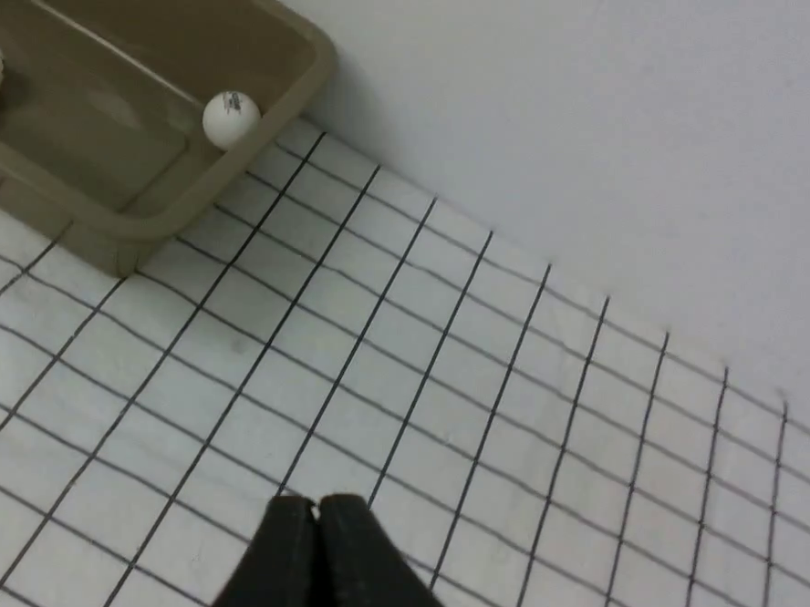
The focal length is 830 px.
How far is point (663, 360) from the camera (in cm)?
58.2
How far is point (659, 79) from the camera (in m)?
0.474
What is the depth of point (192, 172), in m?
0.560
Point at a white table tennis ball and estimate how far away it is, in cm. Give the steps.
Position in the image: (229, 112)
Endpoints: (207, 138), (249, 97)
Span in pixels = √((249 − 207)² + (138 − 97)²) = 59 px
Physical span ≈ 3.9 cm
Depth = focal length × physical span / span in pixels = 830 × 3.9 / 59 = 54.9 cm
